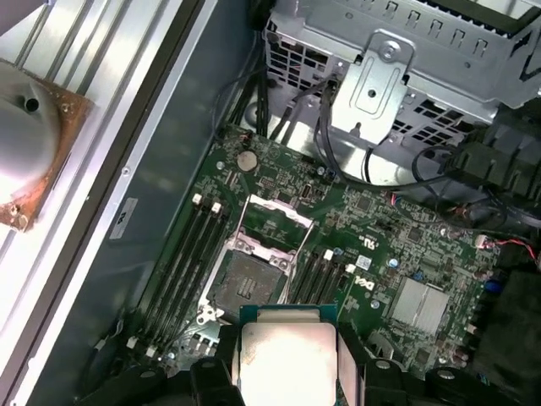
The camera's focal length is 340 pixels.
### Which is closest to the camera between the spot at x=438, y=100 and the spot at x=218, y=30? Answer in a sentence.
Of the spot at x=218, y=30 and the spot at x=438, y=100, the one nearer the lens is the spot at x=218, y=30.

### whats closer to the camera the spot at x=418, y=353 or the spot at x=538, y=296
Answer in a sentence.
For the spot at x=418, y=353 versus the spot at x=538, y=296, closer to the camera is the spot at x=538, y=296.

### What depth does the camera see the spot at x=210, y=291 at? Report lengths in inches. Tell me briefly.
The spot at x=210, y=291 is at a depth of 12.8 inches.

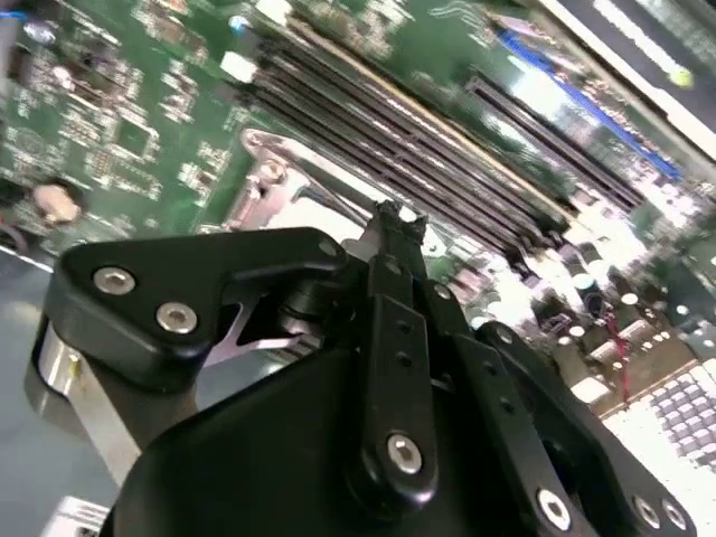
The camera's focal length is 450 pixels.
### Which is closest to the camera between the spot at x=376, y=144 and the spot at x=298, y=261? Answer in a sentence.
Of the spot at x=298, y=261 and the spot at x=376, y=144, the one nearer the lens is the spot at x=298, y=261.

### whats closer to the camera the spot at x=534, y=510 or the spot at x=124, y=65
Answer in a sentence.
For the spot at x=534, y=510 versus the spot at x=124, y=65, closer to the camera is the spot at x=534, y=510.

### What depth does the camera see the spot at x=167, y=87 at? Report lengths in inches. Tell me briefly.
The spot at x=167, y=87 is at a depth of 6.9 inches.

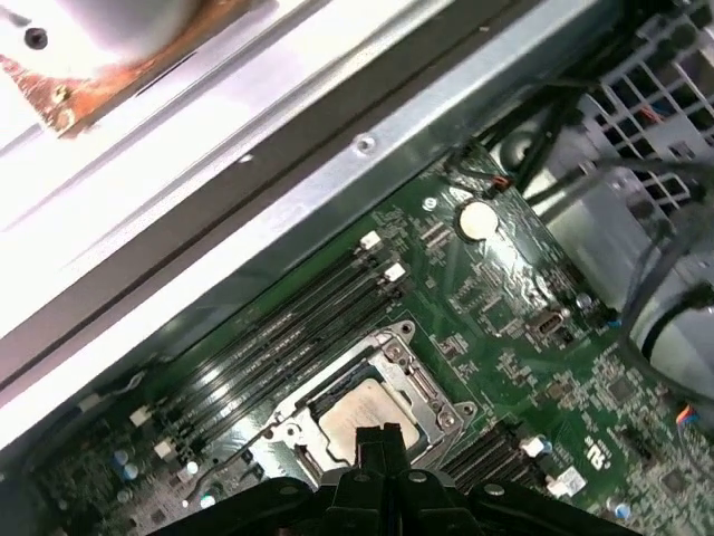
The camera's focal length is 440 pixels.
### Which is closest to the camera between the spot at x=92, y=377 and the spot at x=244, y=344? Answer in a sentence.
Of the spot at x=244, y=344 and the spot at x=92, y=377, the one nearer the lens is the spot at x=92, y=377.

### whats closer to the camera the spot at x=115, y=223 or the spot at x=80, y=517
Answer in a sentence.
For the spot at x=115, y=223 versus the spot at x=80, y=517, closer to the camera is the spot at x=80, y=517.

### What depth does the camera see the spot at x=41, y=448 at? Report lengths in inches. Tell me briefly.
The spot at x=41, y=448 is at a depth of 8.0 inches.

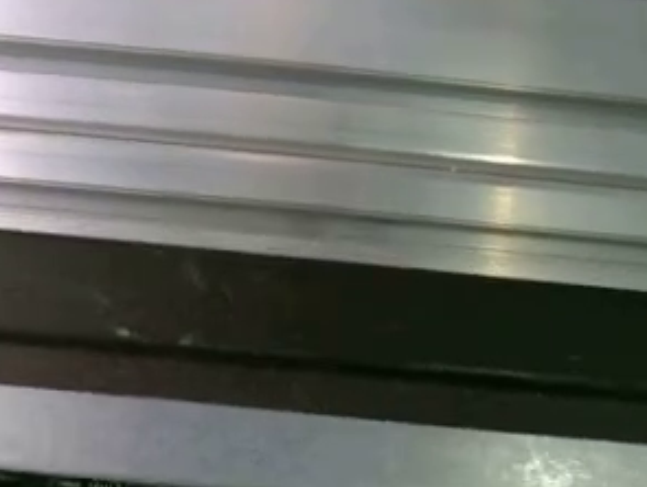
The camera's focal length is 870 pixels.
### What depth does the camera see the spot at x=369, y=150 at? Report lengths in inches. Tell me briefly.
The spot at x=369, y=150 is at a depth of 10.0 inches.

